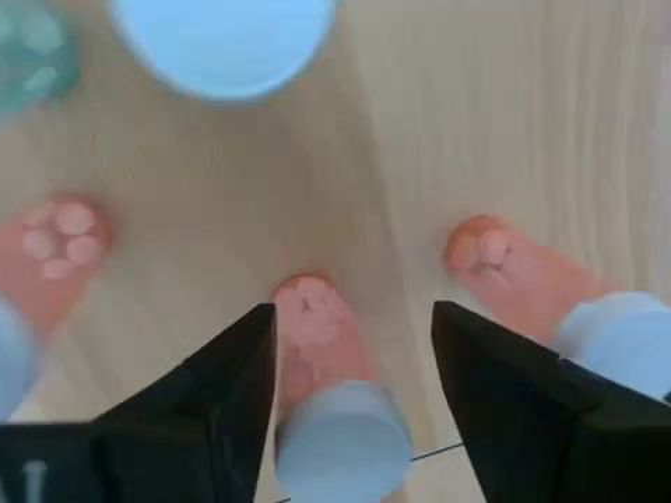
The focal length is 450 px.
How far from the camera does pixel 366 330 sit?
0.15 m

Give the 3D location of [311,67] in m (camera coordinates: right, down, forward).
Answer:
(-0.006, -0.046, 0.114)

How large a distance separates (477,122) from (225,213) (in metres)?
0.07

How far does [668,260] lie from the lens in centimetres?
16.0

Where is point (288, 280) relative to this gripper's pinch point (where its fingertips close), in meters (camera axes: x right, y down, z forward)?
(-0.018, -0.010, 0.025)

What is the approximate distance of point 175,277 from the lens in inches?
5.01

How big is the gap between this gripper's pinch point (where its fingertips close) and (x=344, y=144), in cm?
4.9

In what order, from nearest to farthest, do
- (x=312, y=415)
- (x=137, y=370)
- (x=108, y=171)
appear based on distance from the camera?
(x=312, y=415)
(x=108, y=171)
(x=137, y=370)

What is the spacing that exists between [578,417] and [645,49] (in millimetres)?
118

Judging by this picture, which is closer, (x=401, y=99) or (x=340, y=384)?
(x=340, y=384)

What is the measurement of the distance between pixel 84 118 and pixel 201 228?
0.130ft

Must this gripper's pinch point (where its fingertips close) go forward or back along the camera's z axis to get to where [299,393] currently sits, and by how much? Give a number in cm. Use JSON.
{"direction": "back", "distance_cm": 2.5}

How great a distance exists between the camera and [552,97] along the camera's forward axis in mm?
129

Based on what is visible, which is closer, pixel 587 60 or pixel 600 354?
pixel 600 354

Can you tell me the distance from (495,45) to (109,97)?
0.10m

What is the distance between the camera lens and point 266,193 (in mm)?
123

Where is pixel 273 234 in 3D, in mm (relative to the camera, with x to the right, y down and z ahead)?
(-18, -5, 128)

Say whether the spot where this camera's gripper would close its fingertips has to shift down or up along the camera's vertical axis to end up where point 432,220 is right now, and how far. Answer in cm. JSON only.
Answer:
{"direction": "up", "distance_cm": 2.8}

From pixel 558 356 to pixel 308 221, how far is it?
73mm

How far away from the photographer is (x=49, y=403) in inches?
5.30

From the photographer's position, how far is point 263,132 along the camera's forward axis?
0.12 m

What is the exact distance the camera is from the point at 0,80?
0.07m

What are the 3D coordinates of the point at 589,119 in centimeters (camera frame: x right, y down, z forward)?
(7.3, -3.8, 13.4)

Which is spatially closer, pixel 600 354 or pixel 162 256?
pixel 600 354

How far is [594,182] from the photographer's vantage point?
0.466 ft

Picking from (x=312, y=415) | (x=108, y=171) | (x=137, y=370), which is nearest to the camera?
(x=312, y=415)

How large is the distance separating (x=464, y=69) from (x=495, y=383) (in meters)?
0.08
